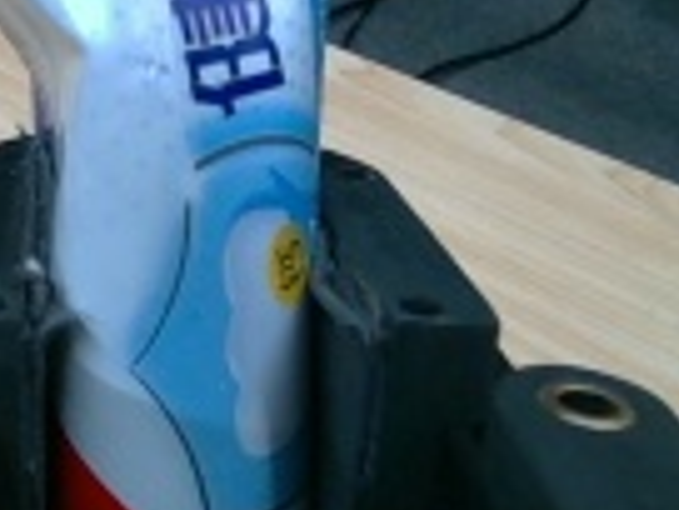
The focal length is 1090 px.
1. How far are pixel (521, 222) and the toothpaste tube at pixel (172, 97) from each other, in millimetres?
379 millimetres
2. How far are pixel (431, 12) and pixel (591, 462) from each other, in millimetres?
1609 millimetres
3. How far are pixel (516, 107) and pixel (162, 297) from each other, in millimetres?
1452 millimetres
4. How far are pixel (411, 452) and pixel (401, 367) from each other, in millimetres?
7 millimetres
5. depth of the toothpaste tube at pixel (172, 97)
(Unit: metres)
0.077 metres
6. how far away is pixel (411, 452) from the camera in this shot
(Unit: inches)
3.2 inches
